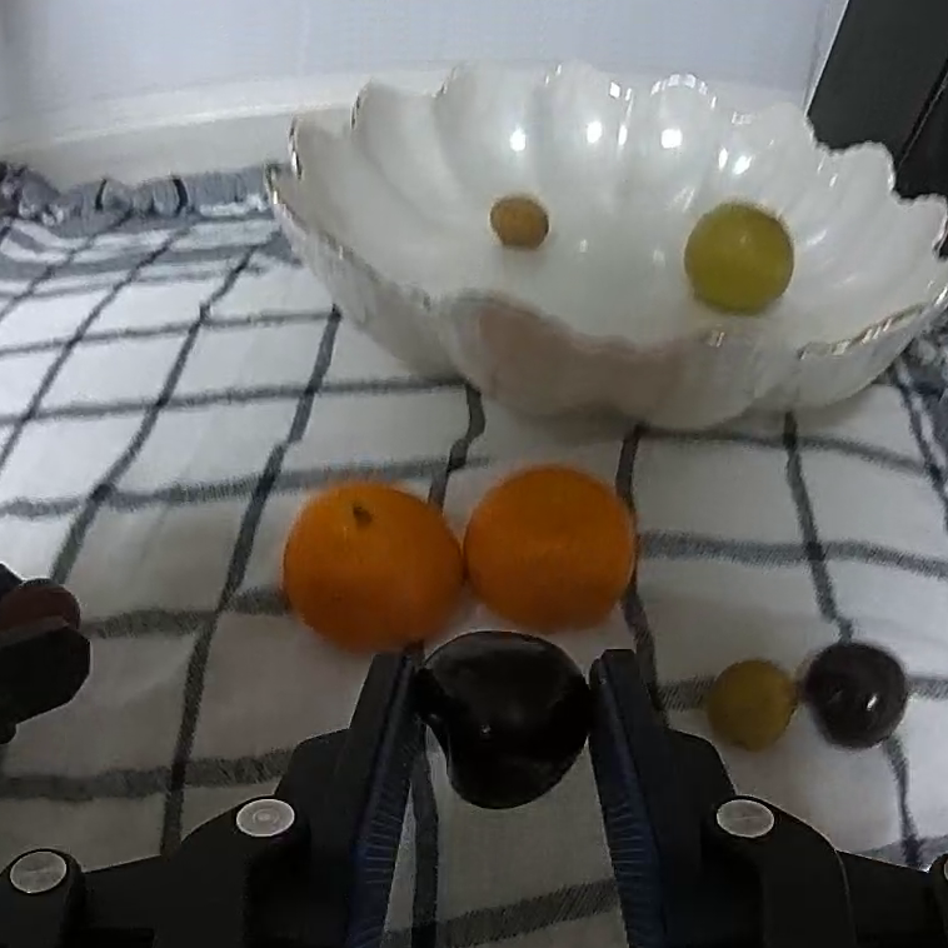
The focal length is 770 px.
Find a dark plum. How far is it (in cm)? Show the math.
Location: (505, 718)
Edge pixels: (439, 745), (585, 675)
Size in pixels = √((585 - 439)² + (745 - 675)²) = 162 px
True size ≈ 2.6 cm
Depth = focal length × true size / size in pixels = 770 × 2.6 / 162 = 12.4 cm
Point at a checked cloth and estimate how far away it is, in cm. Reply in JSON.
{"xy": [93, 405], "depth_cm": 28.0}
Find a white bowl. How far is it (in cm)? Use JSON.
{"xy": [868, 355], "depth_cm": 21.9}
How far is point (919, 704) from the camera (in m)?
0.189
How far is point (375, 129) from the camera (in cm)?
35.6
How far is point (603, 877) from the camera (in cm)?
15.8
